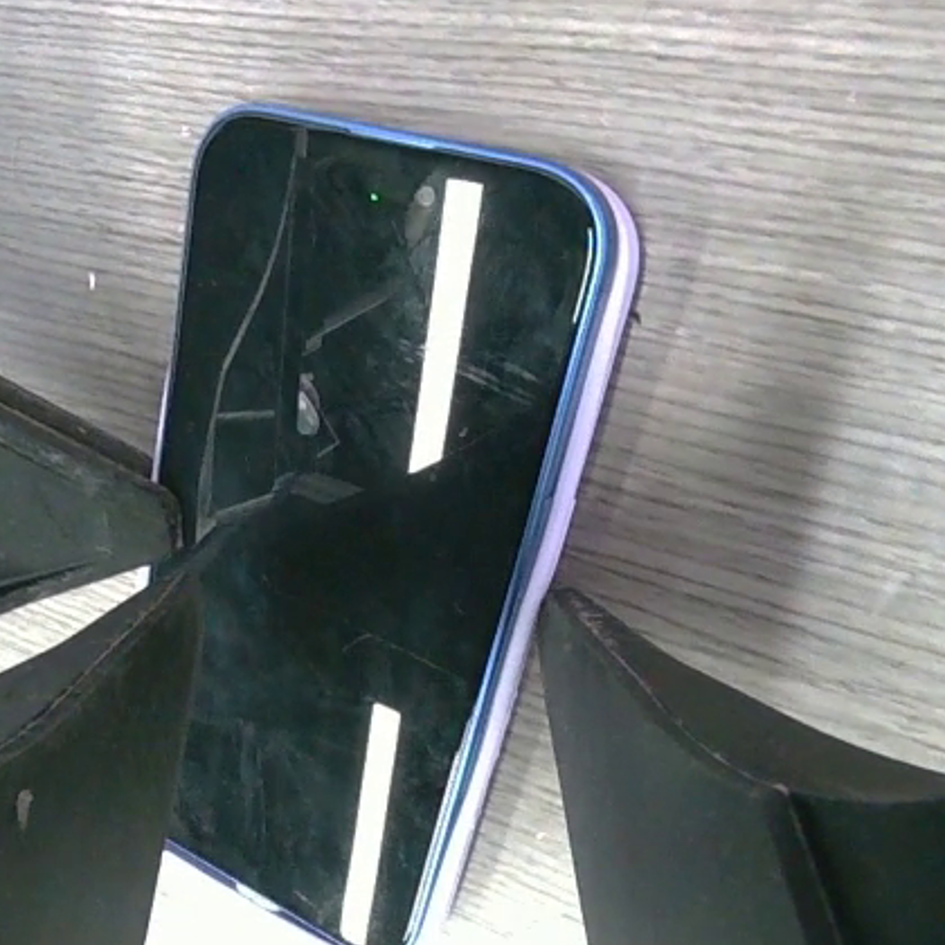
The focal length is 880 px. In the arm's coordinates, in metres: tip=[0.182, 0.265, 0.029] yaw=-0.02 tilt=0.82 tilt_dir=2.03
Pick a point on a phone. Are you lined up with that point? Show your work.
Phone: pixel (406, 307)
Spot straight below the gripper: (364, 613)
Gap right in the picture ≈ 0.010 m
Gap up in the picture ≈ 0.050 m
Picture right, in the arm's axes = (cos(yaw), sin(yaw)) = (cos(-0.02), sin(-0.02)) = (1.000, -0.020)
Picture up, in the arm's axes = (-sin(yaw), cos(yaw)) = (0.020, 1.000)
Move = gap right · picture right + gap up · picture up = 0.010 · (1.000, -0.020) + 0.050 · (0.020, 1.000) = (0.011, 0.050) m
Goal = tip + move = (0.182, 0.265) + (0.011, 0.050) = (0.193, 0.315) m
Length of the move = √(0.011² + 0.050²) = 0.051 m
Lined up (within 0.02 m)? 0.051 ≥ 0.02, so no
